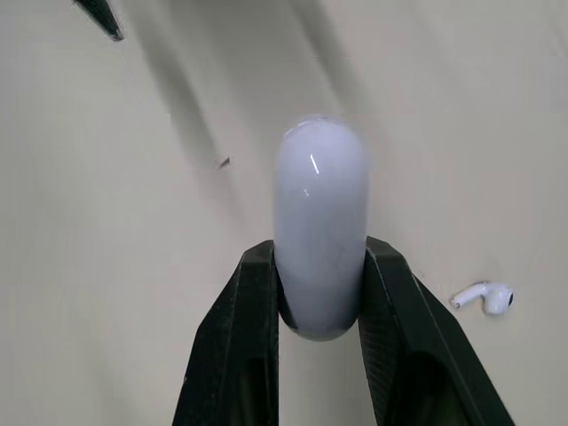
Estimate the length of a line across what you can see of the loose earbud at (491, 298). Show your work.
True span ≈ 2.8 cm
Edge pixels: (459, 292), (512, 302)
Apparent span = √((512 - 459)² + (302 - 292)²) = 54 px
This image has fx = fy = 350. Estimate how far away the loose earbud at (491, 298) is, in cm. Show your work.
Depth = focal length × true span / apparent span = 350 × 2.8 / 54 = 18.1 cm
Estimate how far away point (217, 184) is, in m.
0.18
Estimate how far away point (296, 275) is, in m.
0.07
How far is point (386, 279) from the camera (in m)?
0.07
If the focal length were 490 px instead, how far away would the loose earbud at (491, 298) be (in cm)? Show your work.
Depth = focal length × true span / apparent span = 490 × 2.8 / 54 = 25.4 cm
